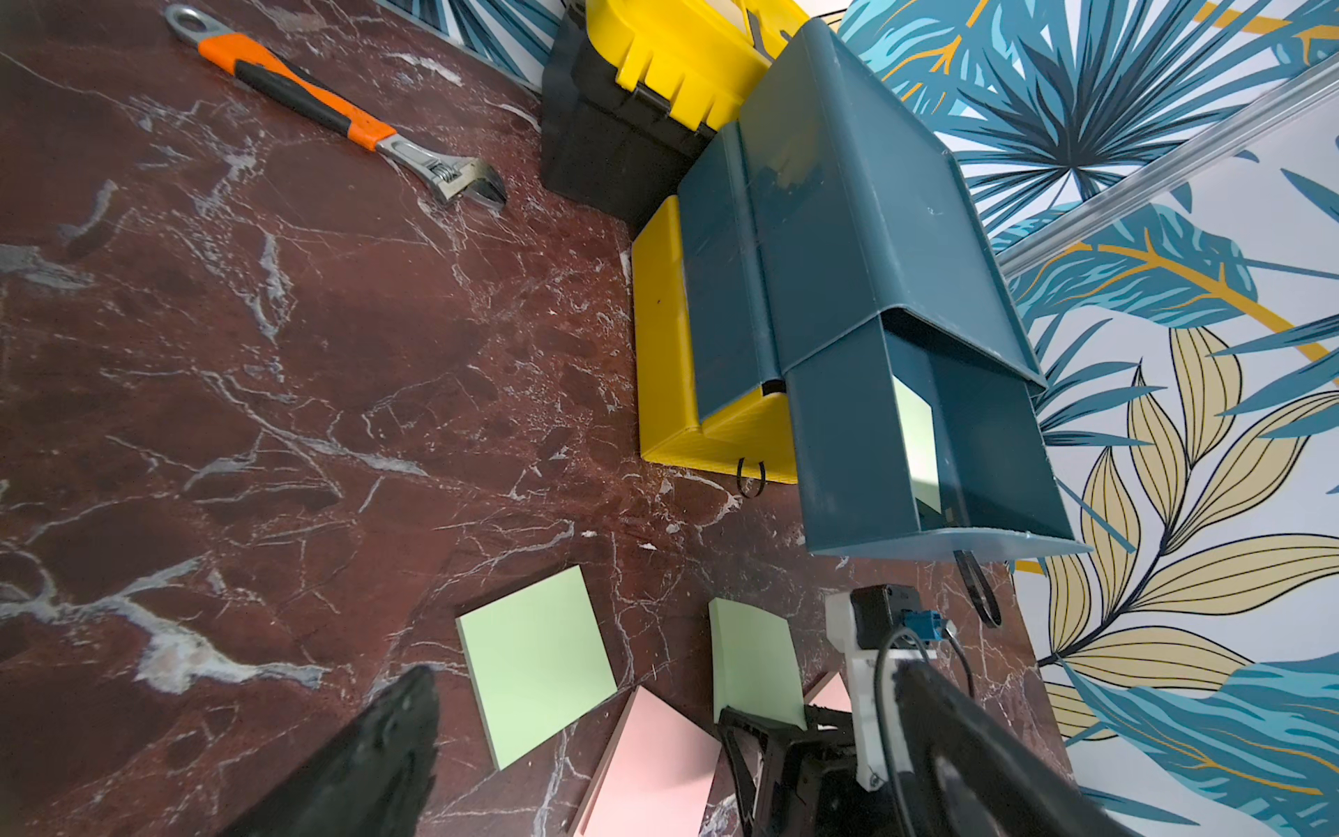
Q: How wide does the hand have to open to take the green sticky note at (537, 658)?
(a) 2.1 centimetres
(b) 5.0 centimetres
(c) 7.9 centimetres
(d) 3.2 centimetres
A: c
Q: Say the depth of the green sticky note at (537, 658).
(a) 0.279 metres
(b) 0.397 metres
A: a
